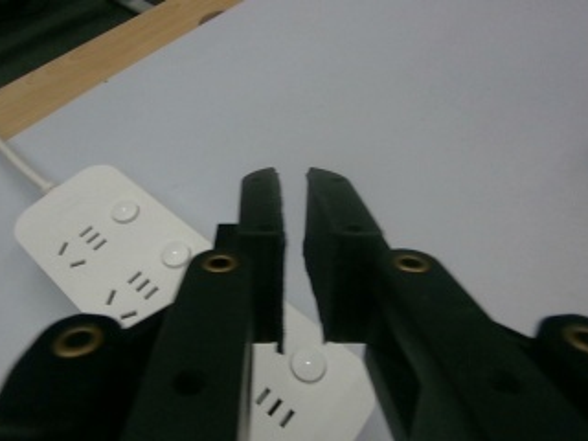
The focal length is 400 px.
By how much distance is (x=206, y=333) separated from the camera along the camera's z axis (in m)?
0.059

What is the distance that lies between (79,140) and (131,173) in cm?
5.8

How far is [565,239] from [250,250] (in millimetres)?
238

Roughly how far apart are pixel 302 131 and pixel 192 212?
10.4cm

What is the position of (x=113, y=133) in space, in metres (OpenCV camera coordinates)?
(-0.139, -0.067, 0.293)

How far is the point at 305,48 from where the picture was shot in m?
0.360

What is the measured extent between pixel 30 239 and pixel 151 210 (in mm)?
65

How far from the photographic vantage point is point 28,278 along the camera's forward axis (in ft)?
0.729

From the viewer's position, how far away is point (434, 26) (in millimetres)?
380

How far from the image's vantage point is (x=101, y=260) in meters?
0.195

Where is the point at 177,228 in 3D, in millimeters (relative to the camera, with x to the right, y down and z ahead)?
(-63, 4, 208)

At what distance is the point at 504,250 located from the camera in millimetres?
243

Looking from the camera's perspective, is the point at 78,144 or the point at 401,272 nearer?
the point at 401,272

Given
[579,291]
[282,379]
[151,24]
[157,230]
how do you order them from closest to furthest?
[282,379] < [157,230] < [579,291] < [151,24]

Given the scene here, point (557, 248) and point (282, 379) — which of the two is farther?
point (557, 248)

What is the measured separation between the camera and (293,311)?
18.5cm

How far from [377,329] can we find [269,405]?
9.9 cm

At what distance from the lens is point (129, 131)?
29.5 cm

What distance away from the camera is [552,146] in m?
0.293

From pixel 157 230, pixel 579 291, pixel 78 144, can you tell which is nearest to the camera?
pixel 157 230

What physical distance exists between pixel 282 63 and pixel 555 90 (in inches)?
8.63

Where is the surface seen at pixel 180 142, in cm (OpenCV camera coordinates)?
(-8.4, -5.8, 29.0)
